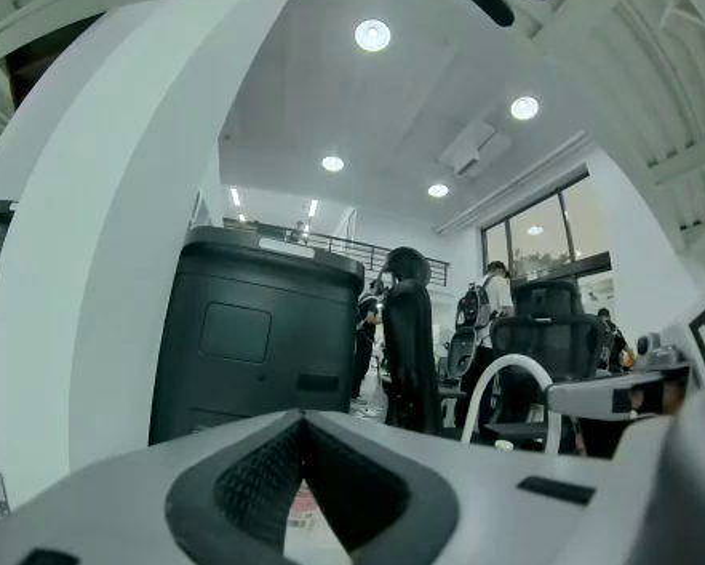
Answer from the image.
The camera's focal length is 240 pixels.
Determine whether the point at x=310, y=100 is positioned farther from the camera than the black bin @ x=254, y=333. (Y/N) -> Y.
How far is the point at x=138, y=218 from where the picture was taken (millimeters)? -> Approx. 262 mm.
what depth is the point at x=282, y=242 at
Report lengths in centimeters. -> Approx. 53.0 cm.
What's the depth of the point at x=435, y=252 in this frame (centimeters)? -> Approx. 705.5 cm.
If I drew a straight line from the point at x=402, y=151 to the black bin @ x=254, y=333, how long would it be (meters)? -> Approx. 5.751 m.
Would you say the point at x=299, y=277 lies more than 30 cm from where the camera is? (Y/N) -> Y.
